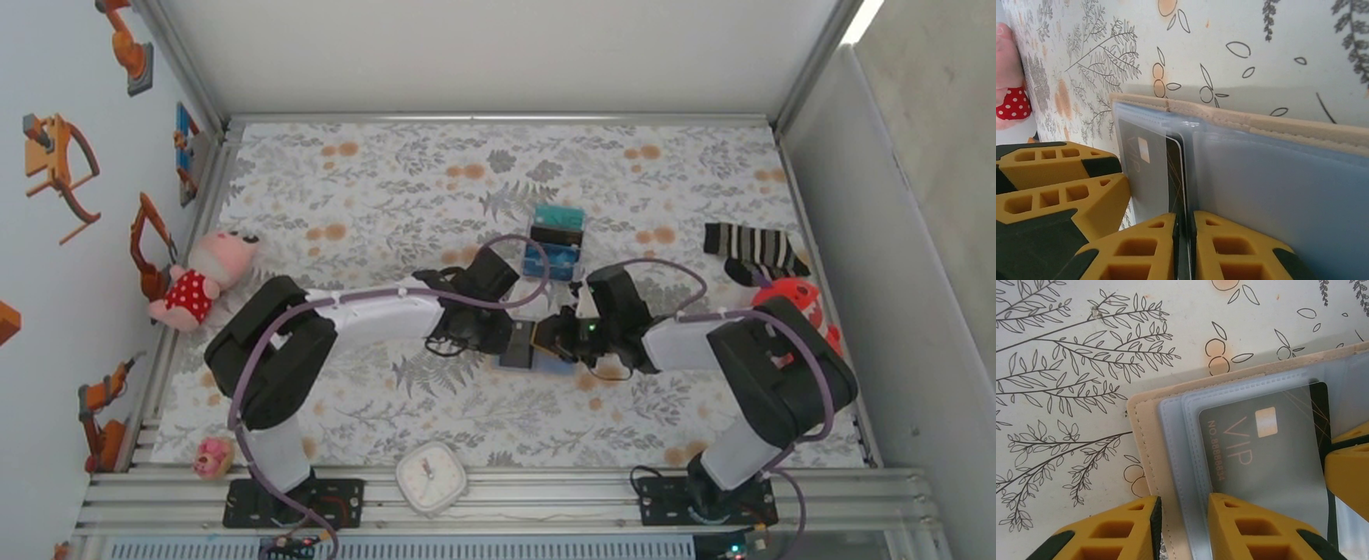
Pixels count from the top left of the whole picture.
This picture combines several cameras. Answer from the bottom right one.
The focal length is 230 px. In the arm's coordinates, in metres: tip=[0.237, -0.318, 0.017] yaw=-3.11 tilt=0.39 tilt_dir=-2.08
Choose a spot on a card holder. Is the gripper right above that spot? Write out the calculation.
Card holder: pixel (1147, 443)
Spot straight below the gripper: (1182, 500)
Gap right in the picture ≈ -0.013 m
Gap up in the picture ≈ 0.026 m
Picture right, in the arm's axes = (cos(yaw), sin(yaw)) = (cos(-3.11), sin(-3.11)) = (-1.000, -0.032)
Picture up, in the arm's axes = (-sin(yaw), cos(yaw)) = (0.032, -1.000)
Move = gap right × picture right + gap up × picture up = -0.013 × (-1.000, -0.032) + 0.026 × (0.032, -1.000) = (0.014, -0.026) m
Goal = tip + move = (0.237, -0.318) + (0.014, -0.026) = (0.251, -0.344) m
Distance to move = √(0.014² + (-0.026)²) = 0.030 m
Lined up (within 0.02 m)? 0.030 ≥ 0.02, so no
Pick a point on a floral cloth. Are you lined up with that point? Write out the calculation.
Floral cloth: pixel (1066, 396)
Spot straight below the gripper: (1182, 500)
Gap right in the picture ≈ -0.045 m
Gap up in the picture ≈ 0.045 m
Picture right, in the arm's axes = (cos(yaw), sin(yaw)) = (cos(-3.11), sin(-3.11)) = (-1.000, -0.032)
Picture up, in the arm's axes = (-sin(yaw), cos(yaw)) = (0.032, -1.000)
Move = gap right × picture right + gap up × picture up = -0.045 × (-1.000, -0.032) + 0.045 × (0.032, -1.000) = (0.046, -0.044) m
Goal = tip + move = (0.237, -0.318) + (0.046, -0.044) = (0.283, -0.362) m
Distance to move = √(0.046² + (-0.044)²) = 0.064 m
Lined up (within 0.02 m)? 0.064 ≥ 0.02, so no
